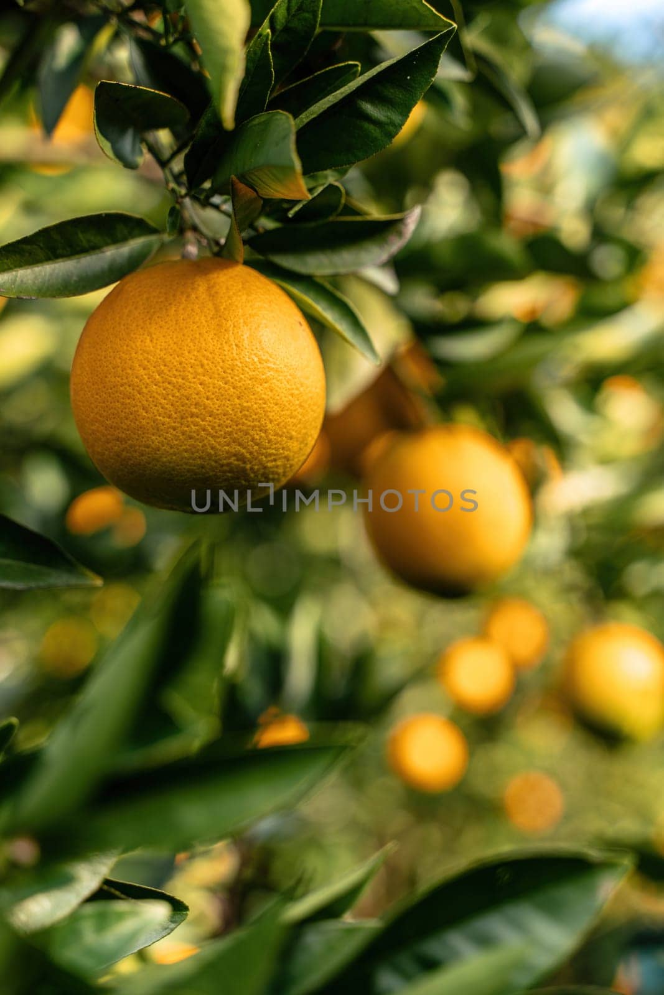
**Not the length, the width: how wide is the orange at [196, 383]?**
8.0 centimetres

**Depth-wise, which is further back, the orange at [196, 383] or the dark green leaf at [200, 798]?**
the orange

